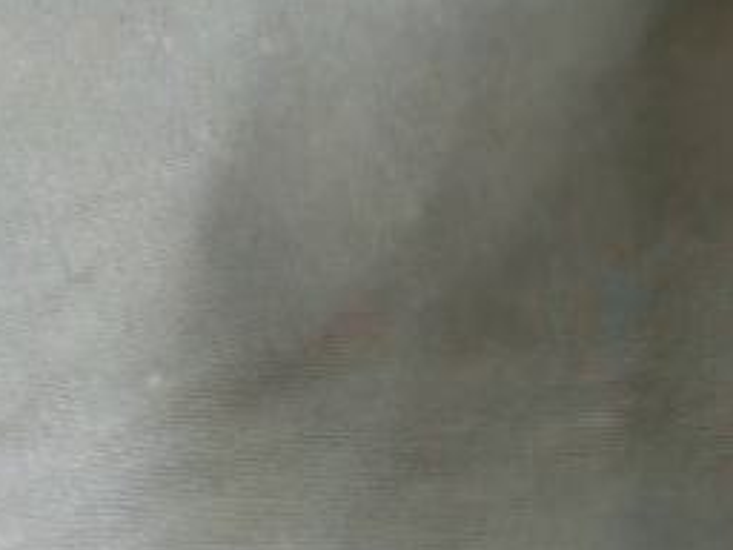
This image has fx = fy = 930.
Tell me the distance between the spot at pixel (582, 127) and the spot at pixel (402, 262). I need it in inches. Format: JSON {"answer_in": 1.4}
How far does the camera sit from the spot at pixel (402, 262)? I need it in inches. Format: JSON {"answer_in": 5.9}
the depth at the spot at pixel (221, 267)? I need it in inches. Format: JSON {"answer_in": 6.2}
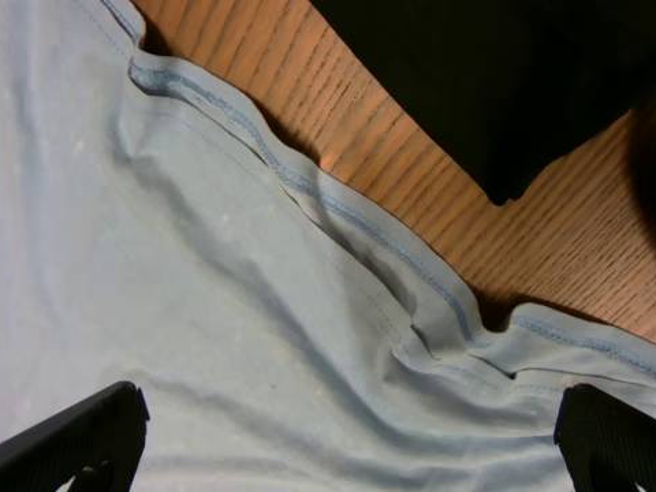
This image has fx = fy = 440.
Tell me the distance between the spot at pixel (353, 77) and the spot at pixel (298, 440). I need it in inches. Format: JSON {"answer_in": 7.9}
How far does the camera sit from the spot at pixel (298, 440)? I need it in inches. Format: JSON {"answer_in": 10.3}
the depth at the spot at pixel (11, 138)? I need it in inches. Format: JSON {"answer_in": 9.7}
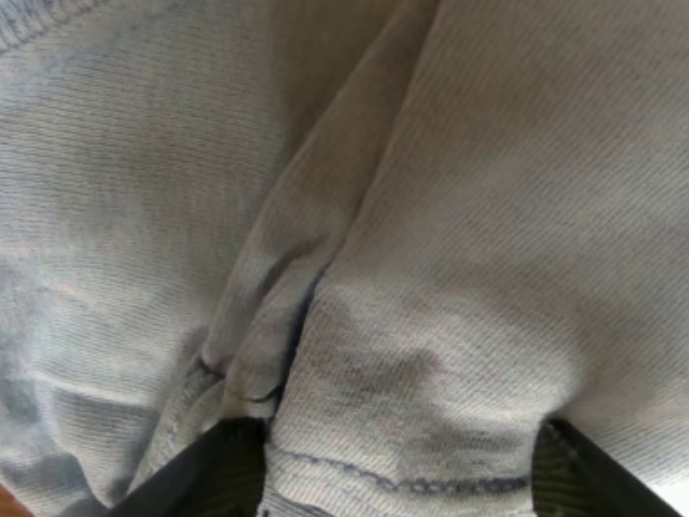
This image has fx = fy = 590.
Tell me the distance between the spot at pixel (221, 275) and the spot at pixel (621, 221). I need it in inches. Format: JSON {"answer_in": 2.2}
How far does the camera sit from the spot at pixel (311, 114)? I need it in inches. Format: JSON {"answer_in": 2.9}
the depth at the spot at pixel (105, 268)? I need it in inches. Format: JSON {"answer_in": 3.5}
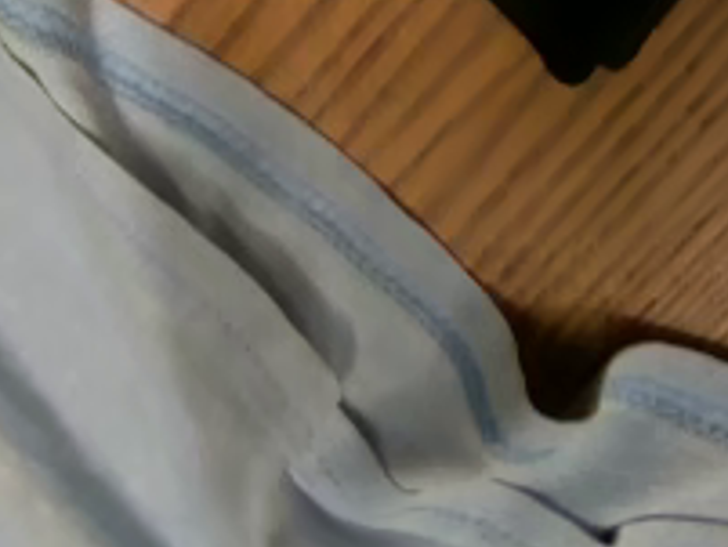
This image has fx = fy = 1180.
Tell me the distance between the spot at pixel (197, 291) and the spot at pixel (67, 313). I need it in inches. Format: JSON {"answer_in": 1.0}
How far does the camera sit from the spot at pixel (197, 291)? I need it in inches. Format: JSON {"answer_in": 8.7}
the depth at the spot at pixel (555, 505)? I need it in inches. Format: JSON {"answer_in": 9.1}
